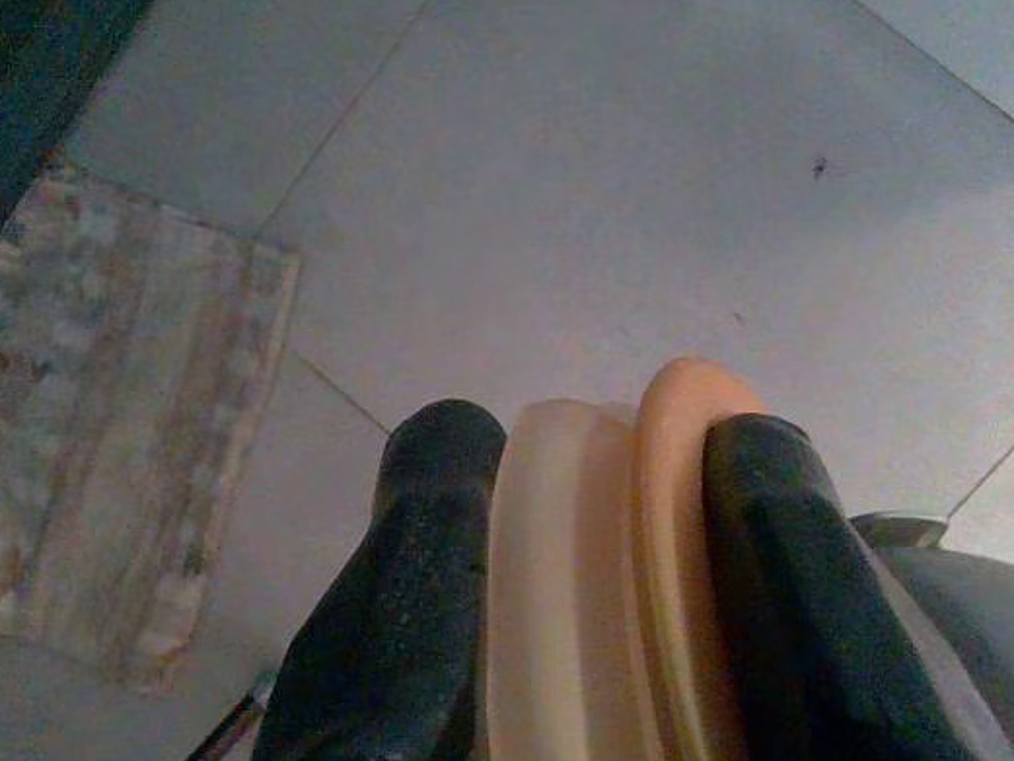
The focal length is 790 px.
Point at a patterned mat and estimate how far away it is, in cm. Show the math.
Position in the image: (84, 401)
Opposite edges: (6, 635), (160, 202)
Size in pixels = √((160 - 6)² + (635 - 202)²) = 460 px
Physical size ≈ 42.8 cm
Distance = focal length × physical size / size in pixels = 790 × 42.8 / 460 = 73.5 cm
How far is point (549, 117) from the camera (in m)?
0.64
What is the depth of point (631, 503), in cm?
8.5
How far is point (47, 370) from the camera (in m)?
0.71
